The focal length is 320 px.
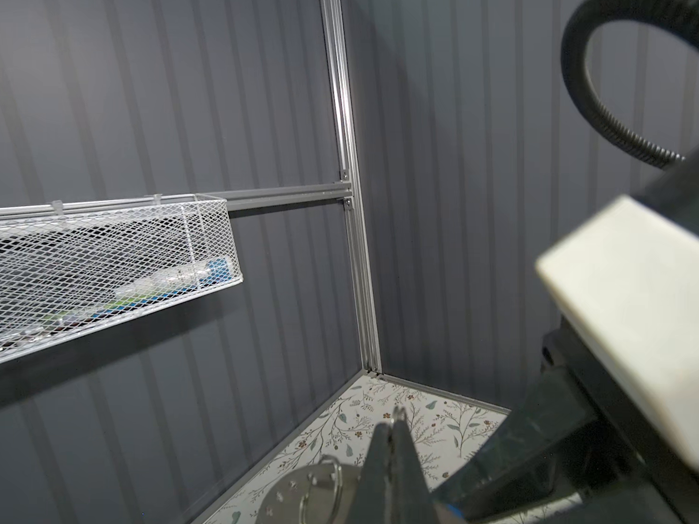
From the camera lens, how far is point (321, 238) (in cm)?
74.4

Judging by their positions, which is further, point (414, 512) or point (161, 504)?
point (161, 504)

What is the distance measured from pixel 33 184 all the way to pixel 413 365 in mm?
744

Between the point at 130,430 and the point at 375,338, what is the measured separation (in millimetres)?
539

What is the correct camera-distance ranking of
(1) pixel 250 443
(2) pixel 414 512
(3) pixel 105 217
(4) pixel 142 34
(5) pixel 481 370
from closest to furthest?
(2) pixel 414 512, (3) pixel 105 217, (4) pixel 142 34, (1) pixel 250 443, (5) pixel 481 370

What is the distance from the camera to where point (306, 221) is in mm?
707

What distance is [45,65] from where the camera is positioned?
1.316 feet

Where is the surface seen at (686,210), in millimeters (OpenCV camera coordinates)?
(53, -8, 43)

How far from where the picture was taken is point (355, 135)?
0.767 metres

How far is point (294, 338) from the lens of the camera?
0.700 metres

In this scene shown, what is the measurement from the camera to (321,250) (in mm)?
746

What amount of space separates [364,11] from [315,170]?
335 millimetres

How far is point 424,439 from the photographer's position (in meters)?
0.589

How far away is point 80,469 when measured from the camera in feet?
1.463

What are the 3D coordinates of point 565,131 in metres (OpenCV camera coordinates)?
(0.368, -0.207, 0.492)

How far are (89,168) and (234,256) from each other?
0.192 metres

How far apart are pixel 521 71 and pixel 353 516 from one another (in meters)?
0.650

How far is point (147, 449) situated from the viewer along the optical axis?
1.649 ft

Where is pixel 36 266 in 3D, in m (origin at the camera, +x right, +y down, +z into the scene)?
(-0.287, 0.003, 0.335)

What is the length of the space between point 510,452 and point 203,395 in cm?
56.0

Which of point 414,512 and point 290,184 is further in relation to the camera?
point 290,184

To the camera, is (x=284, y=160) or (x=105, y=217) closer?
(x=105, y=217)

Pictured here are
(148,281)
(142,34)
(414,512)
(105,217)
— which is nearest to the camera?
(414,512)
